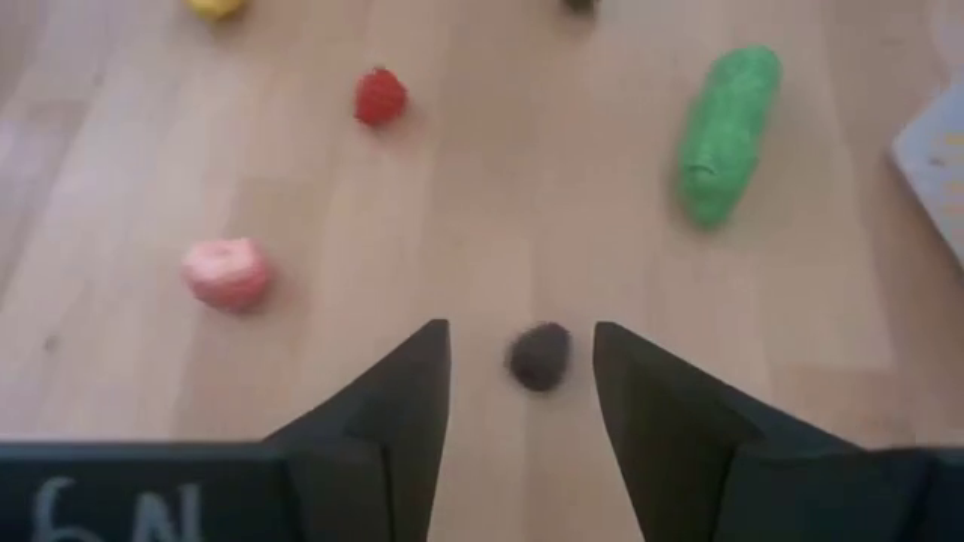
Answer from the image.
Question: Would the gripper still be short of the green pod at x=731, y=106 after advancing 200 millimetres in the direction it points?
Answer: no

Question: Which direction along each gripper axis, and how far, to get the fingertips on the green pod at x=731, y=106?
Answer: right by 4 inches, then up by 2 inches, then forward by 5 inches

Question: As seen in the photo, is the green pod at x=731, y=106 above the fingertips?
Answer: yes

